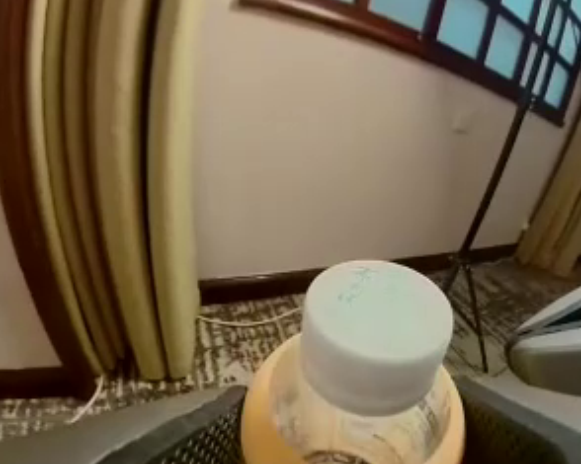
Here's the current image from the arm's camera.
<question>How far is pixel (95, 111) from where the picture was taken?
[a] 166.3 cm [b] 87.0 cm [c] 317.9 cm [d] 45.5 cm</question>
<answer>[d] 45.5 cm</answer>
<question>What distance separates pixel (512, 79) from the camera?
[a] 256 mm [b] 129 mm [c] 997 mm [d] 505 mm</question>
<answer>[c] 997 mm</answer>
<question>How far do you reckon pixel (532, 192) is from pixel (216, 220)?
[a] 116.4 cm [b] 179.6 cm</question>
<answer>[b] 179.6 cm</answer>
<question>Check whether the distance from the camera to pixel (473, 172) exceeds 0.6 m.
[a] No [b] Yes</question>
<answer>[b] Yes</answer>
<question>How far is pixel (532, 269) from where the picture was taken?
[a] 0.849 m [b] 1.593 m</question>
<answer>[b] 1.593 m</answer>
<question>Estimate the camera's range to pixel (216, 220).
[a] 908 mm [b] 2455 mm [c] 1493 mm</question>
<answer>[a] 908 mm</answer>
